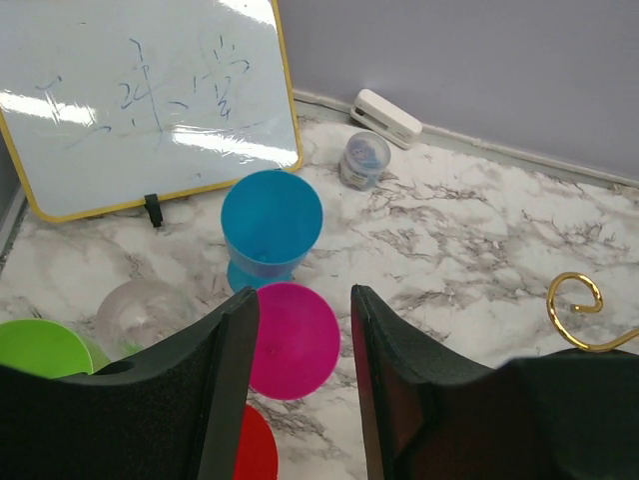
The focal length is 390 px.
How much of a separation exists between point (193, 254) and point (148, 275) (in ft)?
0.175

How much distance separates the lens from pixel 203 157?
44.8cm

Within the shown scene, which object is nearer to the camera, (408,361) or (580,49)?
(408,361)

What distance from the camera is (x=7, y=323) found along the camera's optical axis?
0.245 m

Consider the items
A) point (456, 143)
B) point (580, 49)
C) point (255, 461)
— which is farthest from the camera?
point (456, 143)

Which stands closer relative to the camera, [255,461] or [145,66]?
[255,461]

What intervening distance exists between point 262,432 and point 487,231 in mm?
437

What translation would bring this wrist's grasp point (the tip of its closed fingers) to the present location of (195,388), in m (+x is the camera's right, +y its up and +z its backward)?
(-0.017, -0.008, 0.076)

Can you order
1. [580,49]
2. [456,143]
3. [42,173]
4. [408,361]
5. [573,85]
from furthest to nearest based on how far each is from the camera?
[456,143]
[573,85]
[580,49]
[42,173]
[408,361]

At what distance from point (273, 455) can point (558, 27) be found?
0.531m

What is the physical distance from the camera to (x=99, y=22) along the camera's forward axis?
0.381 metres

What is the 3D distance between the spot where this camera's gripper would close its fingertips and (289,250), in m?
0.230

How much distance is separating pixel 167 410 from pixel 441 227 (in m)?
0.528

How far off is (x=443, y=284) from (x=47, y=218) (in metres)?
0.467

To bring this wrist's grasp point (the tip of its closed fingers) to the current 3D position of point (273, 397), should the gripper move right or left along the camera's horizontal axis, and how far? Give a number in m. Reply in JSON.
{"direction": "left", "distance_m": 0.027}

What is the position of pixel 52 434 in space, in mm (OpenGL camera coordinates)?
(-28, -19, -40)

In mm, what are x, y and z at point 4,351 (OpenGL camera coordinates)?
(-216, -72, -262)

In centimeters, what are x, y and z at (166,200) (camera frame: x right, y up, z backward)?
(-18.8, 5.4, -46.7)

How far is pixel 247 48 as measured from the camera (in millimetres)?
442

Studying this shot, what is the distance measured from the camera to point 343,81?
558mm

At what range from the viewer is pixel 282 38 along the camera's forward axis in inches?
17.85

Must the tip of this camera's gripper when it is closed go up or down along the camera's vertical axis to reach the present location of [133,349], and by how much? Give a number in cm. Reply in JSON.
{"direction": "down", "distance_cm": 5.0}

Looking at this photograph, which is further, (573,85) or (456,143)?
(456,143)

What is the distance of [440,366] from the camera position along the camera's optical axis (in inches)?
2.83

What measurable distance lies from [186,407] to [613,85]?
2.133 ft

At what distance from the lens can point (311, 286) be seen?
475 millimetres

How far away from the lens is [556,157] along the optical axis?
2.135 feet
